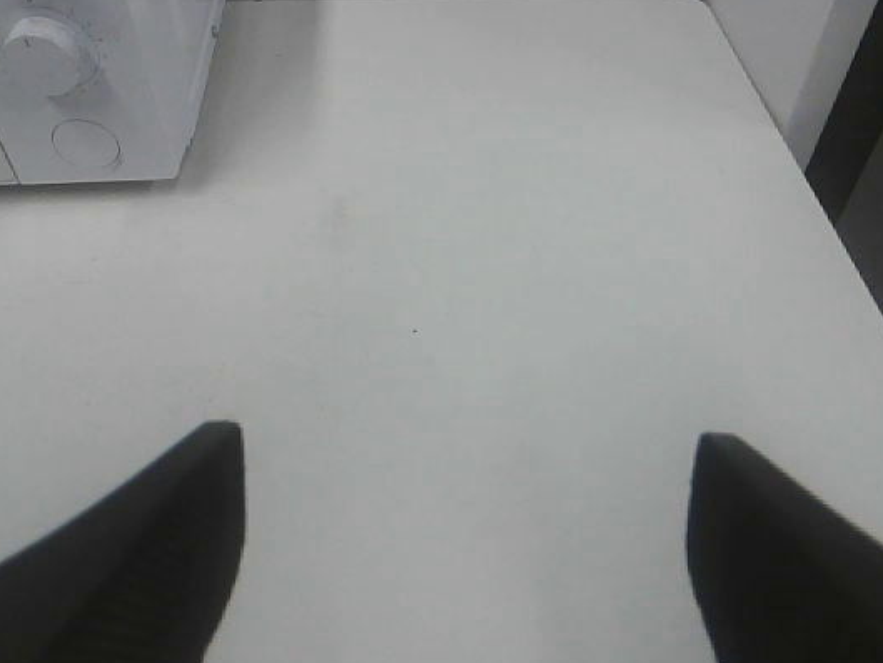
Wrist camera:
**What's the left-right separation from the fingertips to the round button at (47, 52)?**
0.202m to the left

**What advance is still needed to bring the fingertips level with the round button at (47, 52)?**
Approx. 0.325m

